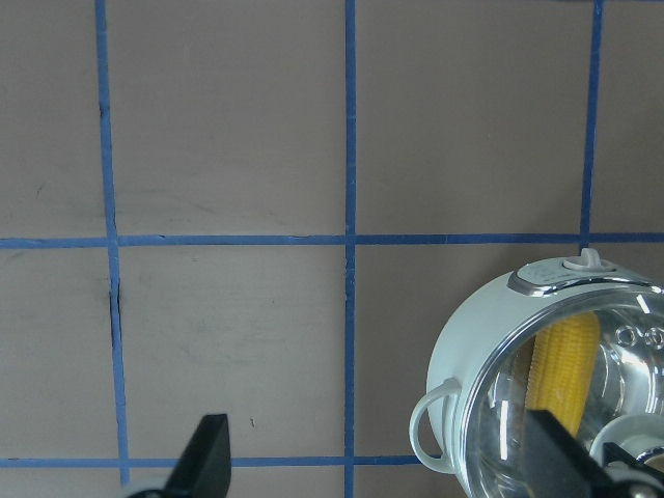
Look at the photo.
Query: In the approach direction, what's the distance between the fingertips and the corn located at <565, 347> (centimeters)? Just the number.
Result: 24.2
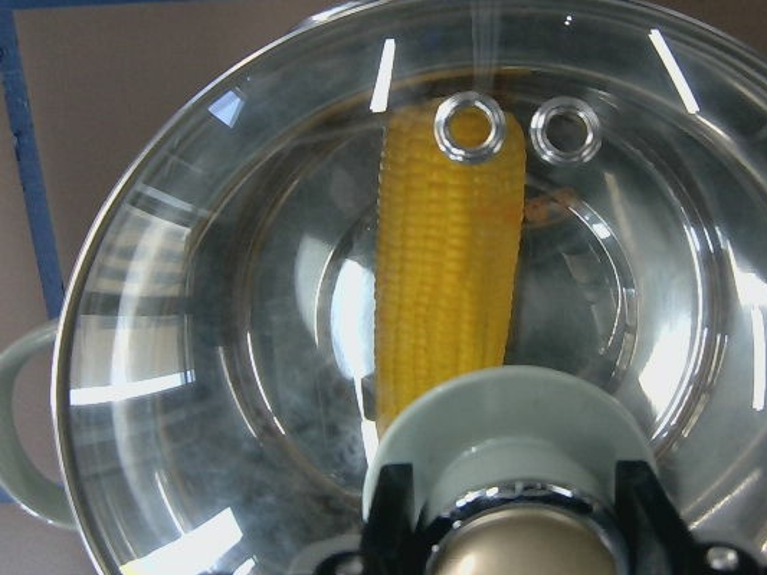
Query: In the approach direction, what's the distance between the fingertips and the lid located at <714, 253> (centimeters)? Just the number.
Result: 9.3
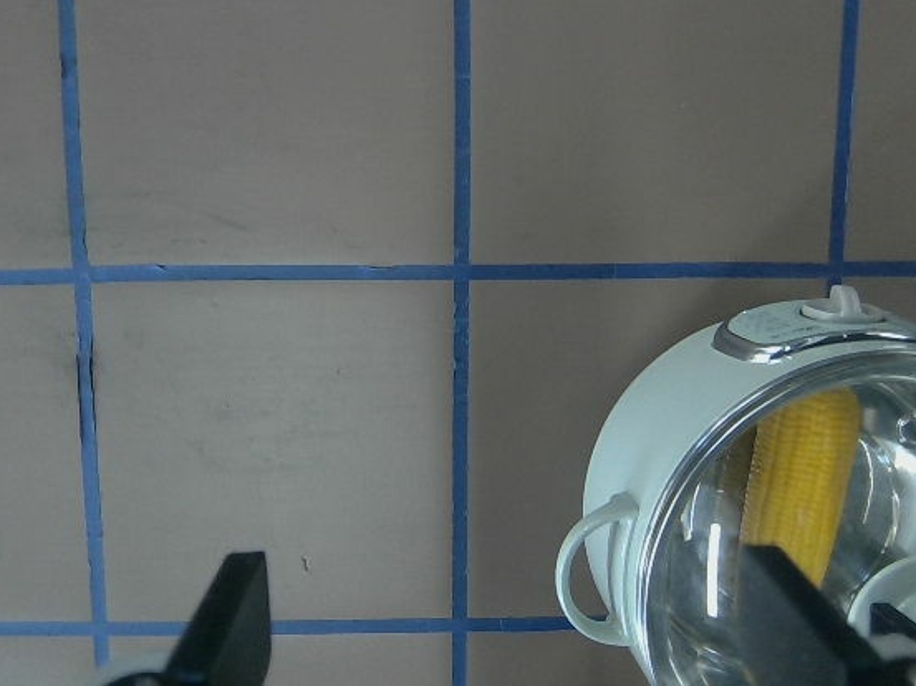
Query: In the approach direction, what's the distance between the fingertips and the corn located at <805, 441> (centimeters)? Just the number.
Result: 24.2
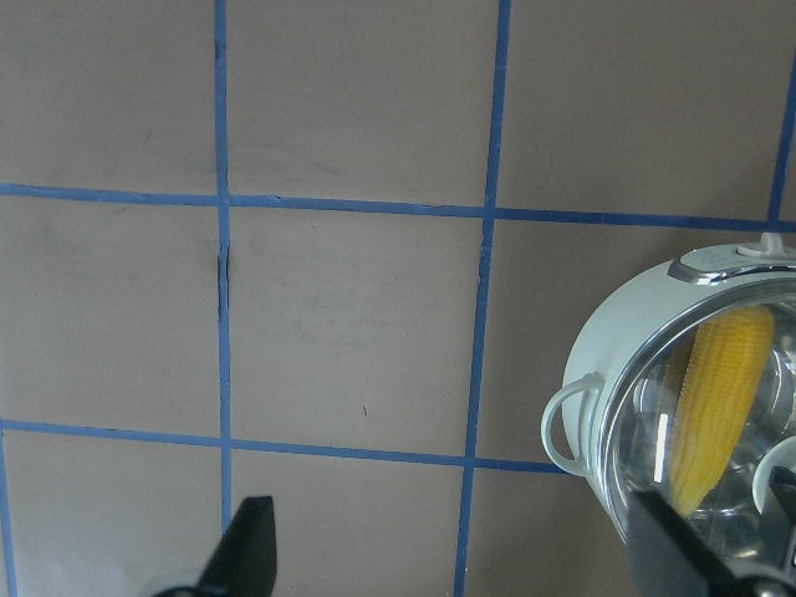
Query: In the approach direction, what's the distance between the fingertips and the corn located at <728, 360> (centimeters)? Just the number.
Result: 26.2
